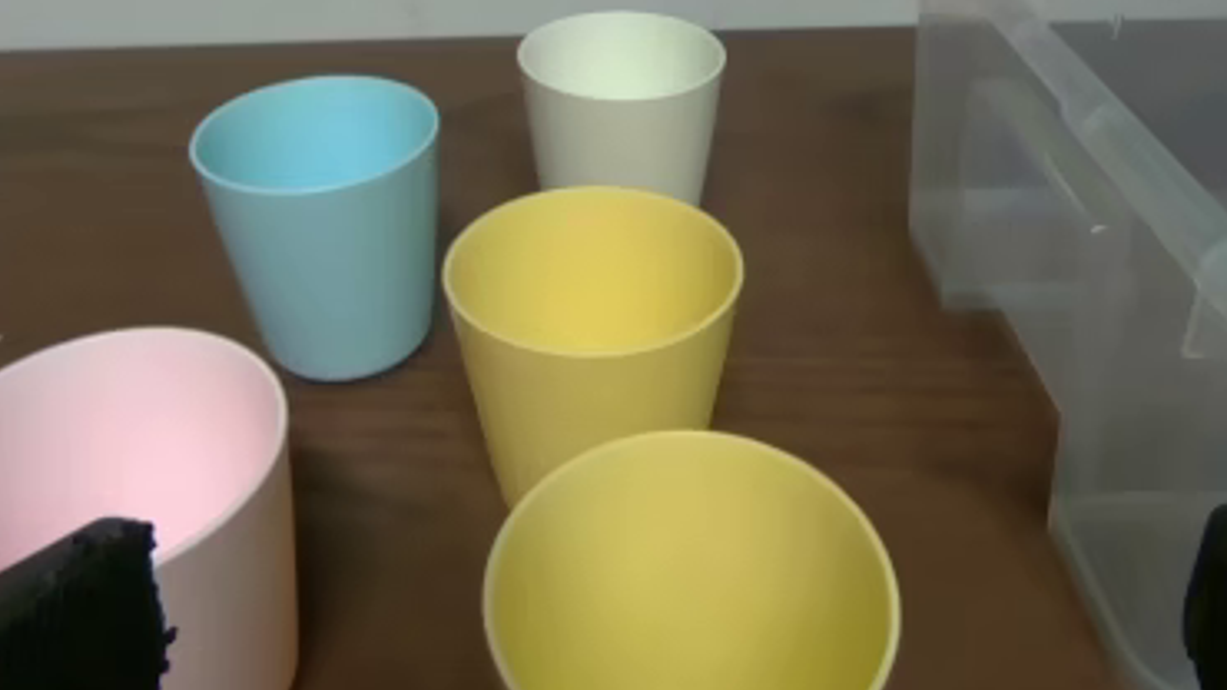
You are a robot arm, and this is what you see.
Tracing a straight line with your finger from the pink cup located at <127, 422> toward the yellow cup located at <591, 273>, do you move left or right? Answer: right
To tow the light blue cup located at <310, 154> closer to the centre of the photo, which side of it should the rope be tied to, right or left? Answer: right
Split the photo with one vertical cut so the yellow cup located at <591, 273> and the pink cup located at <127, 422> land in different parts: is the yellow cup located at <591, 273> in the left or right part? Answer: right
